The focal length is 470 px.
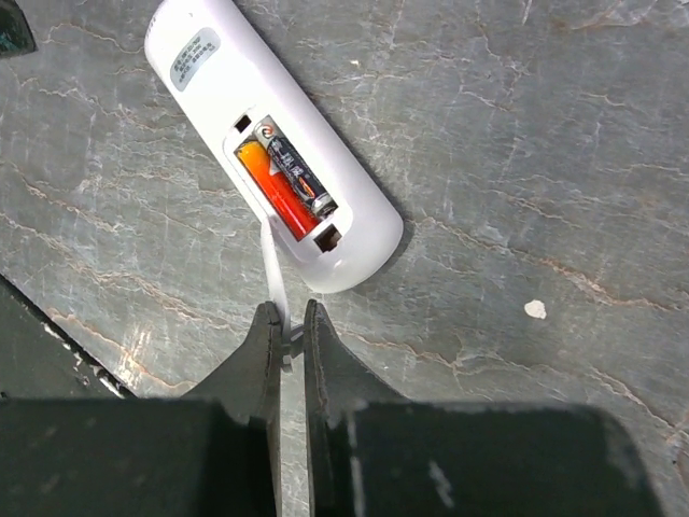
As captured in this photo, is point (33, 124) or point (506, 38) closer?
point (506, 38)

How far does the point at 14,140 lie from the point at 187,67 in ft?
0.491

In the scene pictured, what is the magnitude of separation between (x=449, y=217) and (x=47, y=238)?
223 millimetres

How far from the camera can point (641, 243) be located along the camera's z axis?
0.511 feet

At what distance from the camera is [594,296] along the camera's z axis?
0.530ft

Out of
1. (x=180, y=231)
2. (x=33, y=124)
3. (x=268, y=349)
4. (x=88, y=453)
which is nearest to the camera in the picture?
(x=88, y=453)

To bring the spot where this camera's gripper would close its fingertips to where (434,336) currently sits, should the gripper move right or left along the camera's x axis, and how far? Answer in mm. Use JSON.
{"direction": "right", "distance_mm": 50}

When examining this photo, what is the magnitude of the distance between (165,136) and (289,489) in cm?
17.6

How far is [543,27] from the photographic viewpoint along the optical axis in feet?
0.518

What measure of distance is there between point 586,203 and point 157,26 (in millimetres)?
177

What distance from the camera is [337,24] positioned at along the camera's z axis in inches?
7.12

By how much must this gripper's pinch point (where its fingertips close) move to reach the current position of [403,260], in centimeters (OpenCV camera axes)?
(3.8, -1.7, 3.4)

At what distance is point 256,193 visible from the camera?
0.180 m

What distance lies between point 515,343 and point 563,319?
0.018 metres

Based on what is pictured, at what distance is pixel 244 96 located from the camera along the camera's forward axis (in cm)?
17.5

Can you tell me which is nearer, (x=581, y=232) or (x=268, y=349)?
(x=268, y=349)

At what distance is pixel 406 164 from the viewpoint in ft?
0.584

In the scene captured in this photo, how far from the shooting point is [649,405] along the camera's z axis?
0.160 meters

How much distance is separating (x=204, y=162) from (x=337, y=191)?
3.00 inches

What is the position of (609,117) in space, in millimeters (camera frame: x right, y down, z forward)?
(83, -44, 155)

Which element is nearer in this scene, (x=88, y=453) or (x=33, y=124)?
(x=88, y=453)

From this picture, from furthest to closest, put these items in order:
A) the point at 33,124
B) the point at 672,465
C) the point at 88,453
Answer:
the point at 33,124
the point at 672,465
the point at 88,453

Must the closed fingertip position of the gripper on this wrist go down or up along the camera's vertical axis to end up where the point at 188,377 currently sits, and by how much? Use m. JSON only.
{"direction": "down", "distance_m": 0.042}

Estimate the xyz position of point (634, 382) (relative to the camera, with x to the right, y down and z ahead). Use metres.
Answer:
(0.094, 0.041, 0.161)

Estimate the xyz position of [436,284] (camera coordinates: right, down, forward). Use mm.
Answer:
(34, 10, 179)

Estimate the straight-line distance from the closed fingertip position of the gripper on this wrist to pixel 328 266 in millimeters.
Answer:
30

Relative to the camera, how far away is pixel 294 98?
0.177 metres
